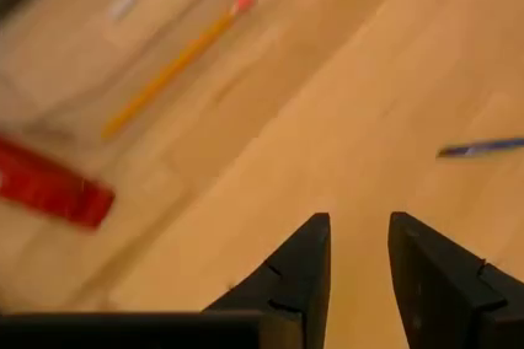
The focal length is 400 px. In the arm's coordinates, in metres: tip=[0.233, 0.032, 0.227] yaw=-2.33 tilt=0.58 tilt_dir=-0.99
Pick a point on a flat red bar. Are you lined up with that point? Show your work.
Flat red bar: pixel (15, 175)
Going straight down, the gripper lands at: (294, 248)
Error right in the image ≈ -0.201 m
Error up in the image ≈ 0.049 m
Image right, in the arm's axes = (cos(yaw), sin(yaw)) = (cos(-2.33), sin(-2.33)) = (-0.688, -0.725)
Image up, in the arm's axes = (-sin(yaw), cos(yaw)) = (0.725, -0.688)
Move = error right · image right + error up · image up = -0.201 · (-0.688, -0.725) + 0.049 · (0.725, -0.688) = (0.174, 0.112) m
Target = tip + move = (0.233, 0.032) + (0.174, 0.112) = (0.407, 0.144) m
Length of the move = √(0.174² + 0.112²) = 0.207 m
Lined up (within 0.02 m)? 0.207 ≥ 0.02, so no
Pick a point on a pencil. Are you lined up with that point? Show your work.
Pencil: pixel (176, 64)
Going straight down, the gripper lands at: (294, 248)
Error right in the image ≈ -0.109 m
Error up in the image ≈ 0.164 m
Image right, in the arm's axes = (cos(yaw), sin(yaw)) = (cos(-2.33), sin(-2.33)) = (-0.688, -0.725)
Image up, in the arm's axes = (-sin(yaw), cos(yaw)) = (0.725, -0.688)
Move = error right · image right + error up · image up = -0.109 · (-0.688, -0.725) + 0.164 · (0.725, -0.688) = (0.194, -0.034) m
Target = tip + move = (0.233, 0.032) + (0.194, -0.034) = (0.427, -0.002) m
Length of the move = √(0.194² + (-0.034)²) = 0.197 m
Lined up (within 0.02 m)? 0.197 ≥ 0.02, so no
